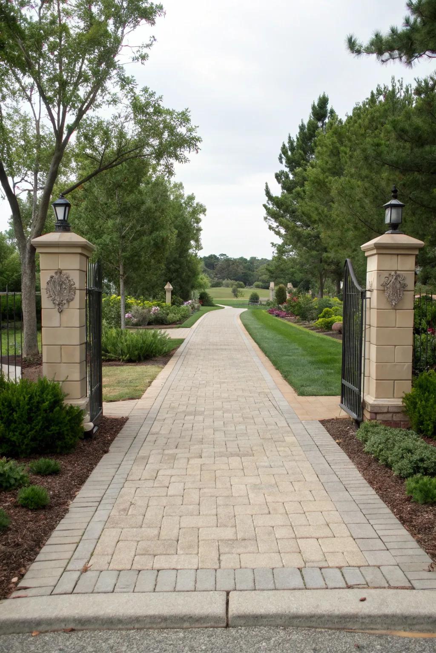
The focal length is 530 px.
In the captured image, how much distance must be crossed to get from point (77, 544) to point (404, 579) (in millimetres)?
2188

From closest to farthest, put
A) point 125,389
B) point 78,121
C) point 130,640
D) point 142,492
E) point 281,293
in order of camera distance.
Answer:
point 130,640, point 142,492, point 125,389, point 78,121, point 281,293

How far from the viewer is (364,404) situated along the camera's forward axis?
676 cm

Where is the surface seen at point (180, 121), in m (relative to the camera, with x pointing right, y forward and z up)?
(-1.01, 14.27, 5.51)

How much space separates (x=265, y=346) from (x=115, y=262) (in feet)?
20.8

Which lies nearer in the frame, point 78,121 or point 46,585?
point 46,585

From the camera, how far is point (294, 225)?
95.8ft

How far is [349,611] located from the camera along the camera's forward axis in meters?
2.92

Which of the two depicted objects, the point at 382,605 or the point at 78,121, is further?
the point at 78,121

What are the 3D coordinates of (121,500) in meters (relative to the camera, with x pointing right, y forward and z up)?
(-0.83, 4.54, -1.49)

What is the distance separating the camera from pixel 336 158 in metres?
18.6

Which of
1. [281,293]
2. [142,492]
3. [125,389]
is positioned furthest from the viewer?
[281,293]

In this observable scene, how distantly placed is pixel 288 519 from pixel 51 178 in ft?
37.5

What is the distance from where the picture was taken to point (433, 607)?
9.71ft

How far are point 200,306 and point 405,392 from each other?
4598cm

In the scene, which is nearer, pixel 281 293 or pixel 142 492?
pixel 142 492

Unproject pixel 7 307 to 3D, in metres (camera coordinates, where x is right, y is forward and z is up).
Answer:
(-2.77, 7.00, 0.26)

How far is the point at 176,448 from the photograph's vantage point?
6070 millimetres

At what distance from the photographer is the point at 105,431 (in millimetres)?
6891

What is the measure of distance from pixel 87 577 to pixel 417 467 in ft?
10.4

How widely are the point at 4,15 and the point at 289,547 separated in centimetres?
1149

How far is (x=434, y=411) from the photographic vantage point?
19.3ft

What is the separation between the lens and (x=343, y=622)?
9.50ft
